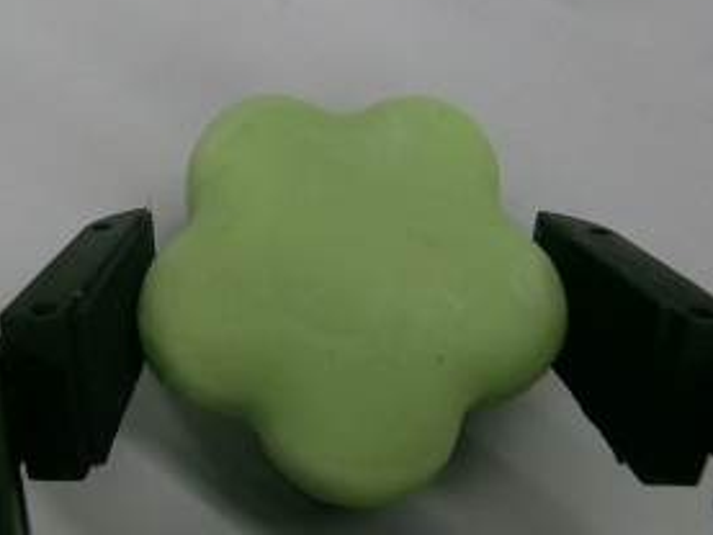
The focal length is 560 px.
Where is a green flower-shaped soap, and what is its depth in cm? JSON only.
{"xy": [351, 309], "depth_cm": 6.9}
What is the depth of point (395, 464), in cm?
6.4
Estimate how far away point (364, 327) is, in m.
0.068
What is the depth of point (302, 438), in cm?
6.6
